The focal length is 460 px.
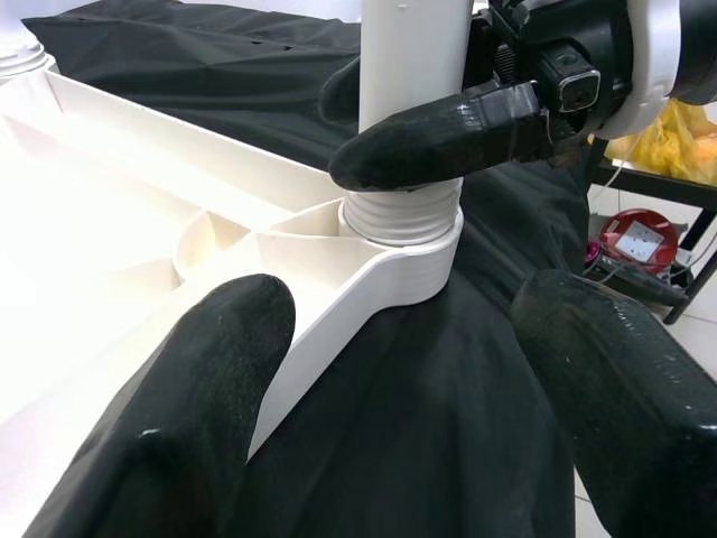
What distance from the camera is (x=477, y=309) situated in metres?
0.200

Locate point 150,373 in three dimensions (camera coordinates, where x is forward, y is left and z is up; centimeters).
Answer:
(6.2, 3.0, -1.5)

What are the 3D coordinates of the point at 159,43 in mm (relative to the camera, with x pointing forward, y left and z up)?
(385, 175, 187)

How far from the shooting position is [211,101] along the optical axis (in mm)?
331

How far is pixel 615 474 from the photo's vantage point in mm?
65

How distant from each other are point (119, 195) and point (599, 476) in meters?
0.246

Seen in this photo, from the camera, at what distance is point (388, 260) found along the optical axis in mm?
174

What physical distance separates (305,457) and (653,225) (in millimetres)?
1148

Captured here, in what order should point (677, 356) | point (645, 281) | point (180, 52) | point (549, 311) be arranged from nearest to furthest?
point (677, 356), point (549, 311), point (180, 52), point (645, 281)

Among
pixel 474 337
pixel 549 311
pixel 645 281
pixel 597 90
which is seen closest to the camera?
pixel 549 311

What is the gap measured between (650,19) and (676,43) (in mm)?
10

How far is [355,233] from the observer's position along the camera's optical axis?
0.184m

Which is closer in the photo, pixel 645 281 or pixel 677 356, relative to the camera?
pixel 677 356

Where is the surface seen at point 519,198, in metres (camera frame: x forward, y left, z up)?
(0.250, -0.083, 0.036)

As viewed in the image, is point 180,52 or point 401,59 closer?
point 401,59

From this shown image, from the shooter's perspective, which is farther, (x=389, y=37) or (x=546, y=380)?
(x=389, y=37)

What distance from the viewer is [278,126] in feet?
1.003

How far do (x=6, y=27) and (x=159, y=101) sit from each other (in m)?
0.098

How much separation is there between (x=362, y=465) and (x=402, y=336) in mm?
55

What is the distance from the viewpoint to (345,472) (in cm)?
14.8

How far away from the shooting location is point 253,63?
351 millimetres

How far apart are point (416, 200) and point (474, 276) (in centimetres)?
6.4

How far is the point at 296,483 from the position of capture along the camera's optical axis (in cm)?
14.4
